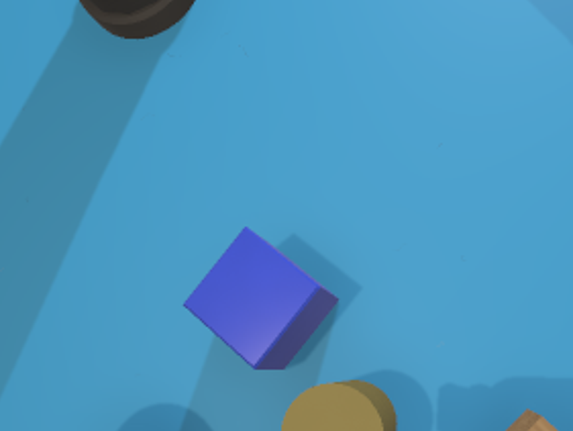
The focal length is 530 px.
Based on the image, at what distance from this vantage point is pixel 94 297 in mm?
361

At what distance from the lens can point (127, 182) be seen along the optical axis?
14.90 inches

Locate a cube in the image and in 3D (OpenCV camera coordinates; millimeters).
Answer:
[259, 303], at (-13, 46, 271)

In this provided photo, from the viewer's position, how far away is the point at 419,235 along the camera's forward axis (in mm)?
311

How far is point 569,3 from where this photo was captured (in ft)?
1.063

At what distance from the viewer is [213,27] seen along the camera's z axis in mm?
393

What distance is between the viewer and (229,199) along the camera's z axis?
353mm

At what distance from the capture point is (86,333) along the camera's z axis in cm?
35.6
